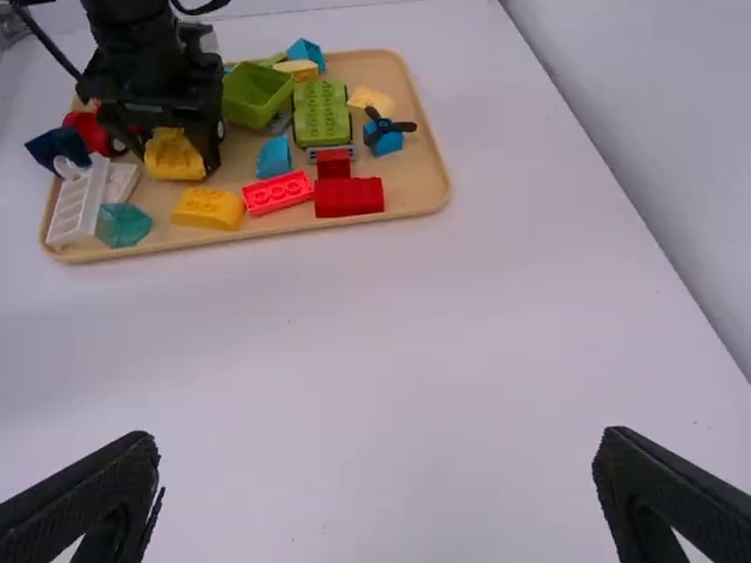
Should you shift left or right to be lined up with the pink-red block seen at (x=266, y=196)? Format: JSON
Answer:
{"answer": "left"}
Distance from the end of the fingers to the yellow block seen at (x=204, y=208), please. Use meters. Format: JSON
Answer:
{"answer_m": 0.367}
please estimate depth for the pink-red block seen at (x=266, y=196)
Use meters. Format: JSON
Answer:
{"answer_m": 0.431}
